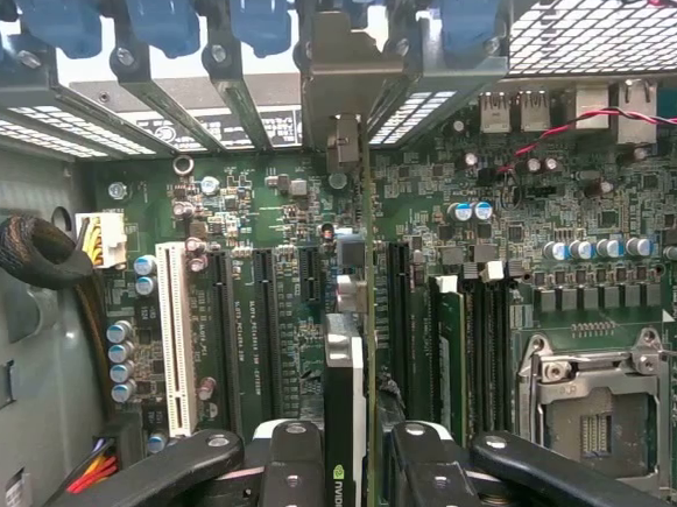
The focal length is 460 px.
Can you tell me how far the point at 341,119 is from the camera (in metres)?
0.144

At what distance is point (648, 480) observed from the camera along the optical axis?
9.05 inches

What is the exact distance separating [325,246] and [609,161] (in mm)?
141

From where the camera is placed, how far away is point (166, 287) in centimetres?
19.8

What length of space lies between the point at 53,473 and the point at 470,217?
20.3 cm

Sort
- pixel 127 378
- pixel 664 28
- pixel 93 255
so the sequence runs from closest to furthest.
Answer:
pixel 664 28 → pixel 93 255 → pixel 127 378

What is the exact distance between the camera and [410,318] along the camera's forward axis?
215 mm

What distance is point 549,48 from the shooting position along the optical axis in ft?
0.492

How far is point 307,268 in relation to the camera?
20.8 cm

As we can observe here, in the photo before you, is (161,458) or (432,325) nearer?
(161,458)

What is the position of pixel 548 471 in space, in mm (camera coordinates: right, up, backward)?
(40, -42, -88)

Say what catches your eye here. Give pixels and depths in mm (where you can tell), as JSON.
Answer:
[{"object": "CPU socket", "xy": [593, 398], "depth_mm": 225}, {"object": "blue latches", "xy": [162, 13], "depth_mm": 86}, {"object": "gpu", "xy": [346, 368]}, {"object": "motherboard", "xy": [244, 258], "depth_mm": 212}]

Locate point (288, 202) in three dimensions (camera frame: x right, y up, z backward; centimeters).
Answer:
(-2.3, 2.4, -21.2)

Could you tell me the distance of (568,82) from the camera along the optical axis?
18.6 centimetres

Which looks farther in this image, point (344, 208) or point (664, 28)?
point (344, 208)

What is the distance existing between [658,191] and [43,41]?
253mm

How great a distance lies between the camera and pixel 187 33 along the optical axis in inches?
3.59

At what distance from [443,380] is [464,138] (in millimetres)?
111
